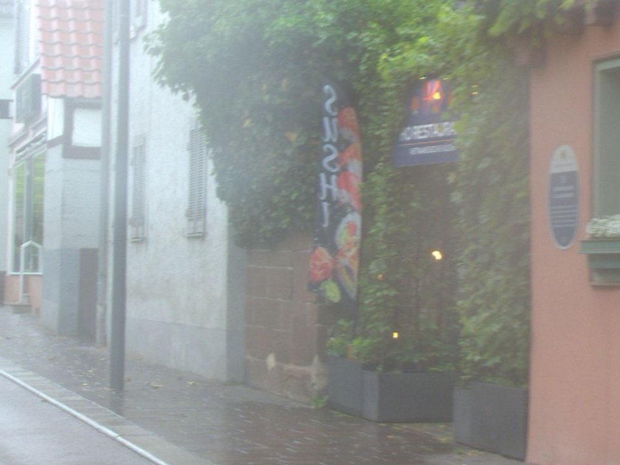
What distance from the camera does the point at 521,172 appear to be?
14.5 m

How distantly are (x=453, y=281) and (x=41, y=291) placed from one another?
72.7 ft

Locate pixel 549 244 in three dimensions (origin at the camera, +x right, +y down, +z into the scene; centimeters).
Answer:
(151, 7, 1385)

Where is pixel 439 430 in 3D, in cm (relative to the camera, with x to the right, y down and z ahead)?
(98, 150, 1660)

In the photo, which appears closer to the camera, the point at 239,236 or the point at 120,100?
the point at 239,236

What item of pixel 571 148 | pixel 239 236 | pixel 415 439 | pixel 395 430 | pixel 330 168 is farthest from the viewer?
pixel 239 236

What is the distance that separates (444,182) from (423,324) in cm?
193

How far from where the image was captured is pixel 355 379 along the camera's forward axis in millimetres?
17597

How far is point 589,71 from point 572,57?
0.30 m

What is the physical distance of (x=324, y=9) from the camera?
17852mm

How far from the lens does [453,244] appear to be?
18.5 meters

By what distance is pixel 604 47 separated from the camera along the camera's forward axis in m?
13.0

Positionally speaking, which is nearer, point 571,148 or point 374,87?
point 571,148

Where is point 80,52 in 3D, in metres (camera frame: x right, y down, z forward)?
(-3.55, -2.77, 33.84)

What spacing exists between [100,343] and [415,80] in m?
14.5

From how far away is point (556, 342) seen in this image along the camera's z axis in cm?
1379

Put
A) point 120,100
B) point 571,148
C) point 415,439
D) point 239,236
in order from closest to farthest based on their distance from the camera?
1. point 571,148
2. point 415,439
3. point 239,236
4. point 120,100

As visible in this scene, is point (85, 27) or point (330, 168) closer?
point (330, 168)

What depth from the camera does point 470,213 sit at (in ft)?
55.7

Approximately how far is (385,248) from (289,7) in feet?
6.95

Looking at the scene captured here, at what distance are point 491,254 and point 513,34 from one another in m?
2.30

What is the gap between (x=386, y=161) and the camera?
18015 mm

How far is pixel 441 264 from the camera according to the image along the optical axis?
55.6 ft
